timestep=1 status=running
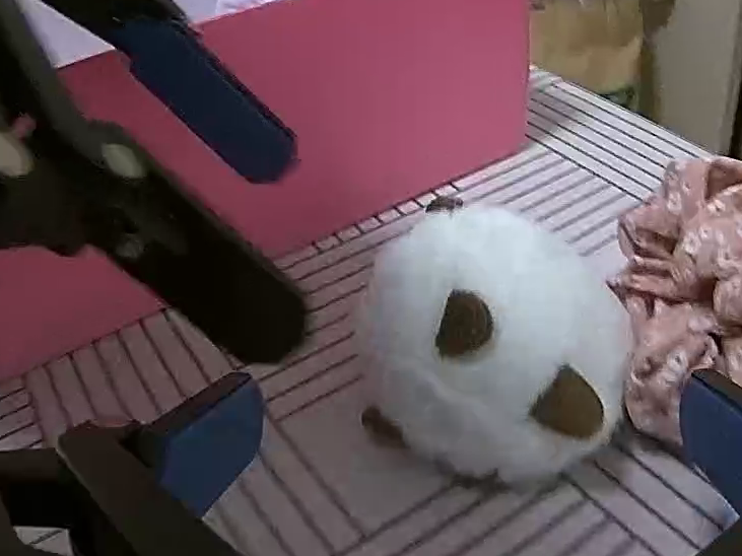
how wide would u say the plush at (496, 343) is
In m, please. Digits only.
0.077
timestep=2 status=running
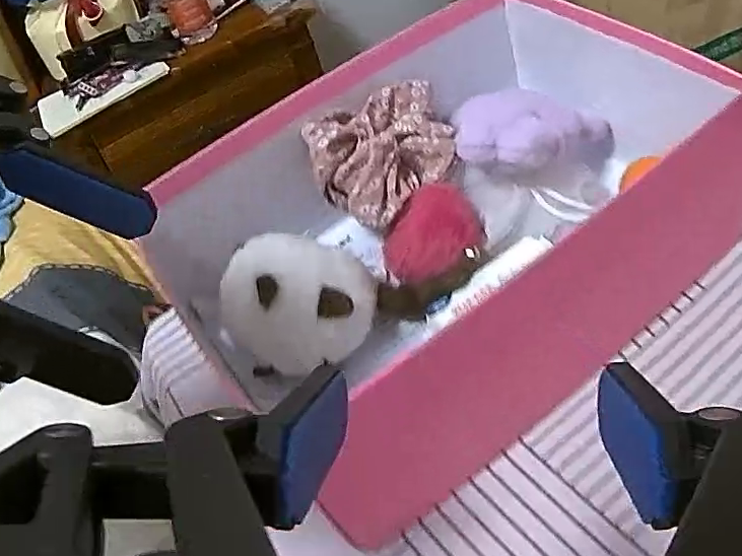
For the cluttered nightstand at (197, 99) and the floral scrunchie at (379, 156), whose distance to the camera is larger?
cluttered nightstand
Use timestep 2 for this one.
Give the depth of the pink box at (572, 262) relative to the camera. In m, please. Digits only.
0.312
